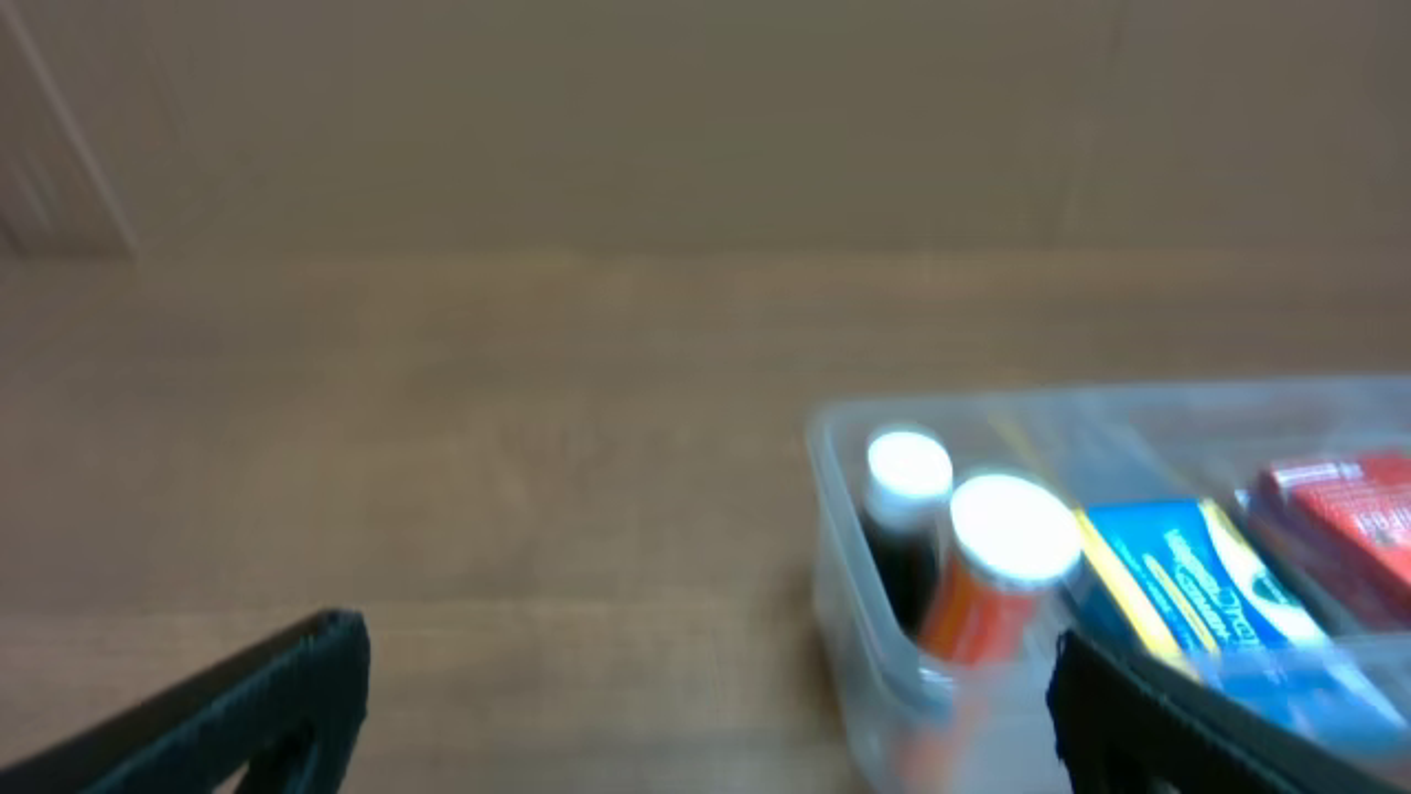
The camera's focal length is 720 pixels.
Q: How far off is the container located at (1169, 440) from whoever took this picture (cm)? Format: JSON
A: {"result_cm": 32.1}
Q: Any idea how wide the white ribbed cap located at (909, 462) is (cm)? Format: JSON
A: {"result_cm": 2.7}
